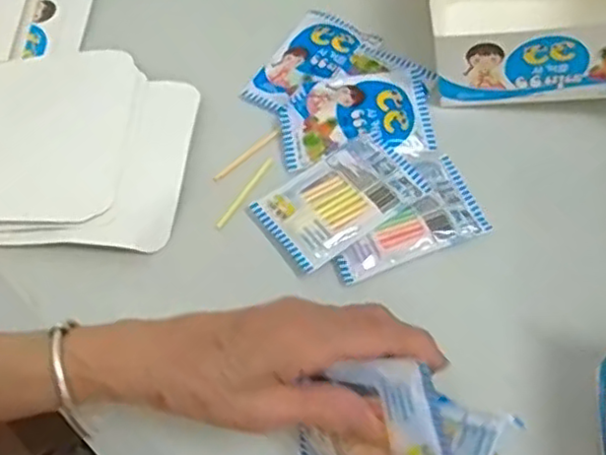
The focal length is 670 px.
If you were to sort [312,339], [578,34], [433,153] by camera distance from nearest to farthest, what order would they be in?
[312,339]
[578,34]
[433,153]

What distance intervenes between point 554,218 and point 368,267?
0.137m

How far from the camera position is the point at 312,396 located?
31.3 cm

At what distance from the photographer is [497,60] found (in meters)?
0.440

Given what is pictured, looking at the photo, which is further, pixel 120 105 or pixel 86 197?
pixel 120 105

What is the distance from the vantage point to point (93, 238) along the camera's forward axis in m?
0.432

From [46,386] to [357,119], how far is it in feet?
0.882

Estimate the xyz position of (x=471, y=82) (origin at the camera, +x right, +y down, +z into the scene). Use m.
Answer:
(0.116, -0.100, 0.461)

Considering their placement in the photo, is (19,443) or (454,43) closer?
(454,43)

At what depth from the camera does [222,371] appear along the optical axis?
30.0cm

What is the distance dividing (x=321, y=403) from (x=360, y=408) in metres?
0.018

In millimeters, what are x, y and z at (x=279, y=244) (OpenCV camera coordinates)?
(-15, 11, 436)

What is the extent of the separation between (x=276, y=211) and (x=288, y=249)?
0.094ft

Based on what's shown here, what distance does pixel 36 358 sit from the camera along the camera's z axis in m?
0.305

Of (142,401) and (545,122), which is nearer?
(142,401)

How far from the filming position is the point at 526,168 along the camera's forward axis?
47.0cm

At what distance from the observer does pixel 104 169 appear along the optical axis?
454 mm

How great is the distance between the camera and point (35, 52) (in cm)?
53.2

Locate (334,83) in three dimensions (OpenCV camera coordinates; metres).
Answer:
(0.023, -0.104, 0.483)

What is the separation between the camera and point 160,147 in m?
0.464

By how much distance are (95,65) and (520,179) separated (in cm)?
32.5

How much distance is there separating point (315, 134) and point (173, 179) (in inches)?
4.03

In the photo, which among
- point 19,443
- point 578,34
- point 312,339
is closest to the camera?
point 312,339
